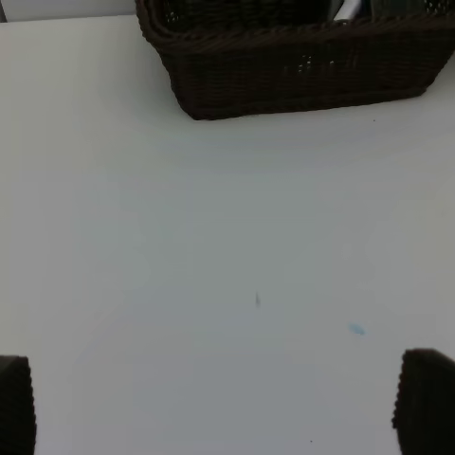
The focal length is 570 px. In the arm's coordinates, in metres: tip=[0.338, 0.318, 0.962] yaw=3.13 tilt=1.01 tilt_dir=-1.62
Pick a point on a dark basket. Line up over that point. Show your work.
Dark basket: pixel (307, 71)
Where the gripper would land: below the image
Offset right in the image ~ 0.106 m
Offset up in the image ~ 0.348 m
Image right, in the arm's axes = (cos(yaw), sin(yaw)) = (cos(3.13), sin(3.13)) = (-1.000, 0.012)
Image up, in the arm's axes = (-sin(yaw), cos(yaw)) = (-0.012, -1.000)
Move = offset right * image right + offset up * image up = 0.106 * (-1.000, 0.012) + 0.348 * (-0.012, -1.000) = (-0.110, -0.347) m
Goal = tip + move = (0.338, 0.318) + (-0.110, -0.347) = (0.228, -0.029) m
Length of the move = sqrt((-0.110)**2 + (-0.347)**2) = 0.364 m
Lined up to begin with (within 0.02 m)? 0.364 >= 0.02, so no
